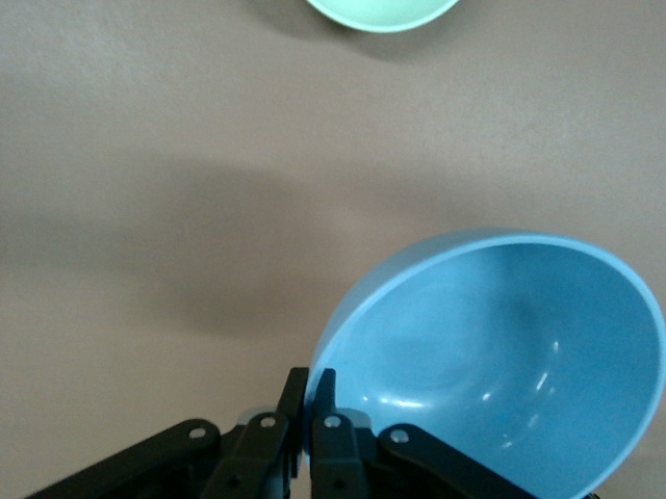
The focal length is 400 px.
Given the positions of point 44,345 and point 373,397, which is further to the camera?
point 44,345

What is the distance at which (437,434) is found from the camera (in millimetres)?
199

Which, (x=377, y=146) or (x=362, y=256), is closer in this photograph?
(x=377, y=146)

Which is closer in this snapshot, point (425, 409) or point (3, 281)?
point (425, 409)

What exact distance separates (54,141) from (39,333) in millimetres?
151

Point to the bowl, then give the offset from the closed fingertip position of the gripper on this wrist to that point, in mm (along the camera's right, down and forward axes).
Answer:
(500, 352), offset (90, -14, 31)

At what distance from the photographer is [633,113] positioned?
330mm

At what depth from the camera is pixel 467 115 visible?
0.31m

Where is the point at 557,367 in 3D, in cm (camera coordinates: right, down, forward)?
(10.2, 5.2, 18.5)

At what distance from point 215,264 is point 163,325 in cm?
6.9

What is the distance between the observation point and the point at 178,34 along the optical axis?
26.4 centimetres

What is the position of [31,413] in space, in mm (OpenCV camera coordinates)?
(-256, 134, 337)

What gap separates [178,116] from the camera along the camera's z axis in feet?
0.92

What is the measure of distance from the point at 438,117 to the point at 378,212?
8.5 cm

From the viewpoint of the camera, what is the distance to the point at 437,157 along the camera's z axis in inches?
12.50

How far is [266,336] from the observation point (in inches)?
13.62

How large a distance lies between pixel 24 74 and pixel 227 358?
0.25m

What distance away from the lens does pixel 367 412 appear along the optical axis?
7.59 inches
